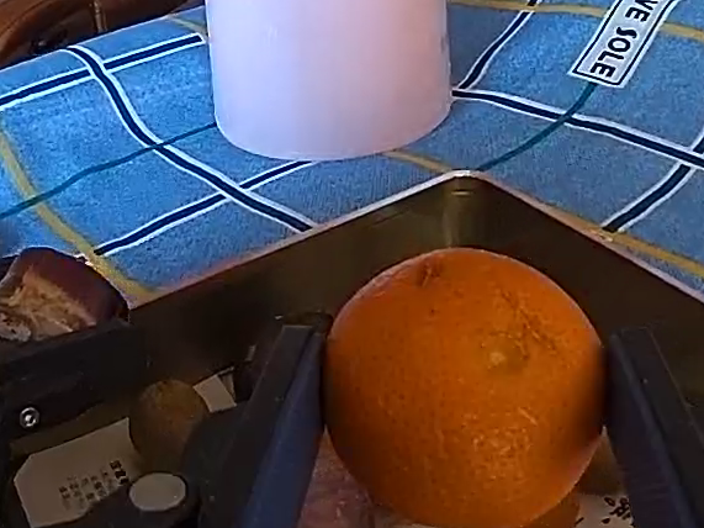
**Question:** Width of the orange at (461, 390) please. Give it in inches.
**Answer:** 1.8

